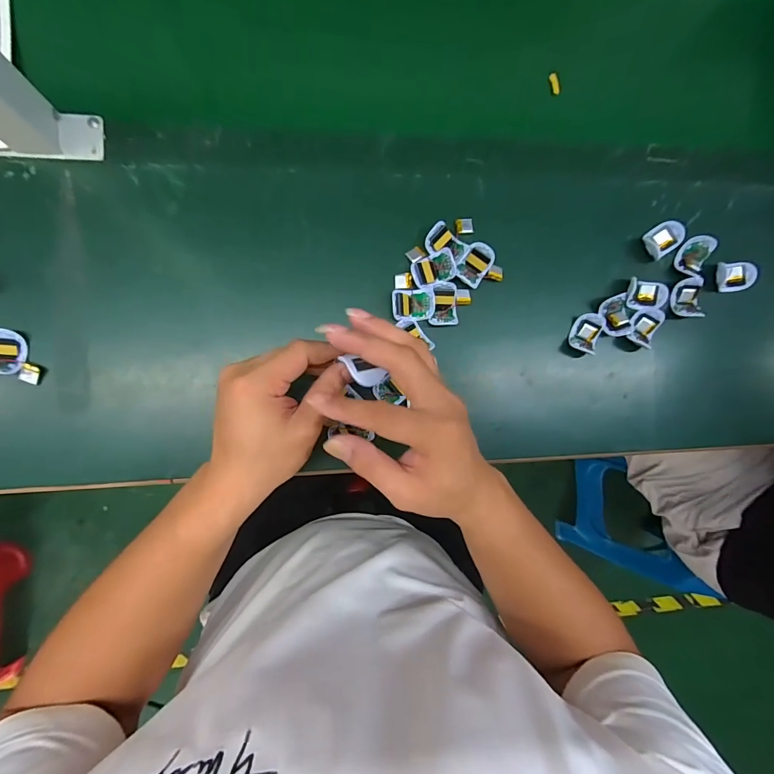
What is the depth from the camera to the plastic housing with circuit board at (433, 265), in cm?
38.6
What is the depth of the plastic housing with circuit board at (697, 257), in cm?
42.7
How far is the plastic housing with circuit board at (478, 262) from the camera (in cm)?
39.4
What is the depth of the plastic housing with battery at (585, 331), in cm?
42.0
